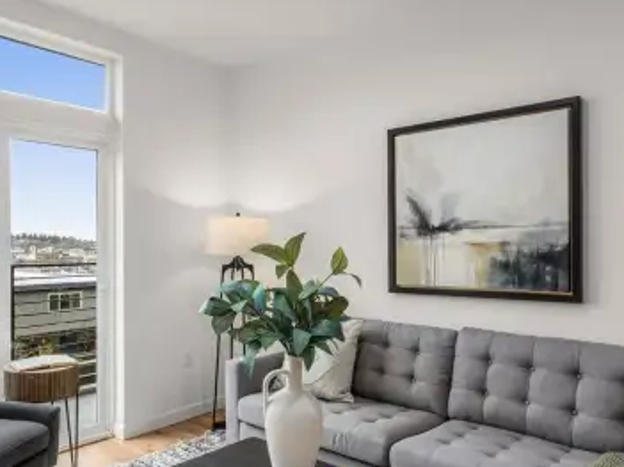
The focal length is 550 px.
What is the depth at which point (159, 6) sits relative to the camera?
3.21 m

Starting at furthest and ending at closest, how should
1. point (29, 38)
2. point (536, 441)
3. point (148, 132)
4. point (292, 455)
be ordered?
1. point (148, 132)
2. point (29, 38)
3. point (536, 441)
4. point (292, 455)

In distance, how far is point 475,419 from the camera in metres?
2.84

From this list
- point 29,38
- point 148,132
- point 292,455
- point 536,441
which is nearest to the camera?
point 292,455

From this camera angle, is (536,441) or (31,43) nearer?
(536,441)

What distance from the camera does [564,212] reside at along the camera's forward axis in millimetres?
2967

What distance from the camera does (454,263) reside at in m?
3.30

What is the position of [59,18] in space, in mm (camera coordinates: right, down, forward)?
(-1529, -1301, 3187)

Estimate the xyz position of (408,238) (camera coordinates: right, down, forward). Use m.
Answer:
(0.56, 0.04, 3.47)

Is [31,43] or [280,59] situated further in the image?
[280,59]

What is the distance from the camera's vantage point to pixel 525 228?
3072 mm

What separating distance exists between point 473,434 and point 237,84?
9.96 ft

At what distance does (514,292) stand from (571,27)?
1.37m

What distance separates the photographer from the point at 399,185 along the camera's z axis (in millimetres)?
3507

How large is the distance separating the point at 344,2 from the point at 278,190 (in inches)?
53.9

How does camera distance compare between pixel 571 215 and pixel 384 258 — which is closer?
pixel 571 215

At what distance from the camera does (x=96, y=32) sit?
3393 mm

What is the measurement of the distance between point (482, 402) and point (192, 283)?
216 centimetres

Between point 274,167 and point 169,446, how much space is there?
81.8 inches

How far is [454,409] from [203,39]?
9.17 feet

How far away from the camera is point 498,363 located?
9.44 ft

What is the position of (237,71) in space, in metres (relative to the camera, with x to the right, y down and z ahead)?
(-0.61, -1.29, 4.39)

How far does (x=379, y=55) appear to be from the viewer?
3659 millimetres
